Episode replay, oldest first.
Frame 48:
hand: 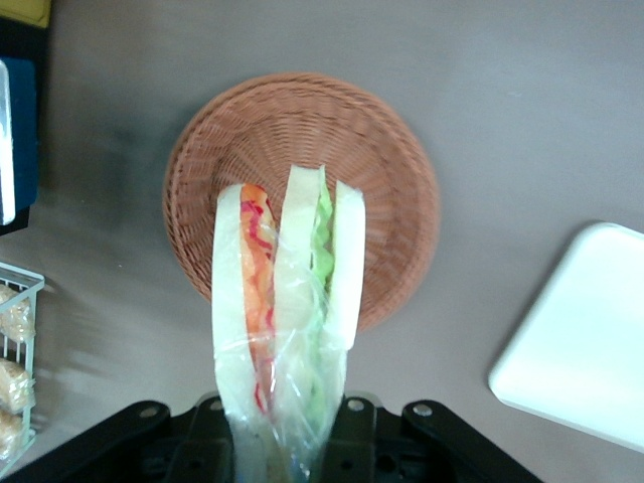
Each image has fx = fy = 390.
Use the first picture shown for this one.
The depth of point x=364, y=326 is 17.7 inches.
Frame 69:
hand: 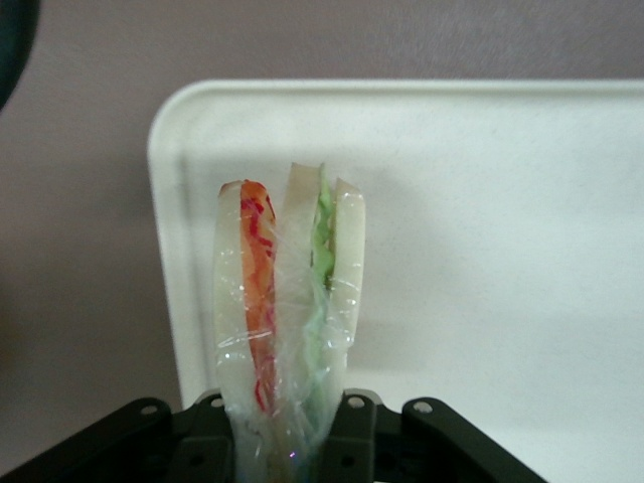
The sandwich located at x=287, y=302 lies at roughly 4.6 inches from the camera.
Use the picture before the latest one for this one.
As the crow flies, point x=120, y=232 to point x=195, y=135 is 7.5 inches.
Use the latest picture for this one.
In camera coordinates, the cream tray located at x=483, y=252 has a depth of 7.1 inches.
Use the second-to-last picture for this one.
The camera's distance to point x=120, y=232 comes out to 19.6 inches.
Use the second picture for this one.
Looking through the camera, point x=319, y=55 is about 6.5 inches away.
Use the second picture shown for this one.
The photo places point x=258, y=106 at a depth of 6.8 inches.
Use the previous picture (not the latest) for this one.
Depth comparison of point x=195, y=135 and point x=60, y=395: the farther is point x=60, y=395.
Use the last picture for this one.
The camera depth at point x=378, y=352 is 8.0 inches.
